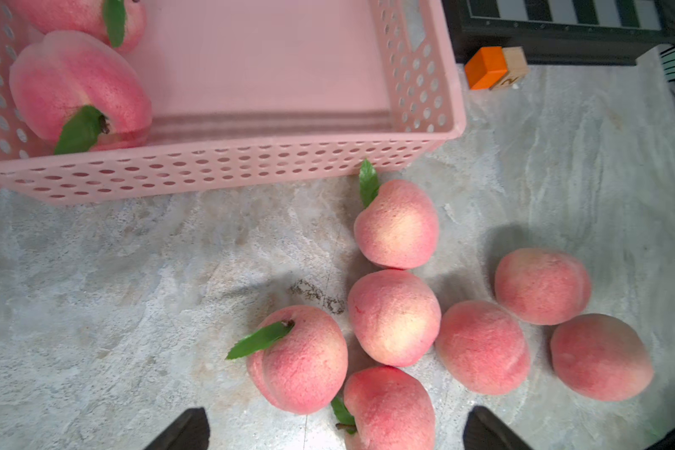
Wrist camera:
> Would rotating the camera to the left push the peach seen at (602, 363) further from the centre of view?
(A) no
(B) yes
B
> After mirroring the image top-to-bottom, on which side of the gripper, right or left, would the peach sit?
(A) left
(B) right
B
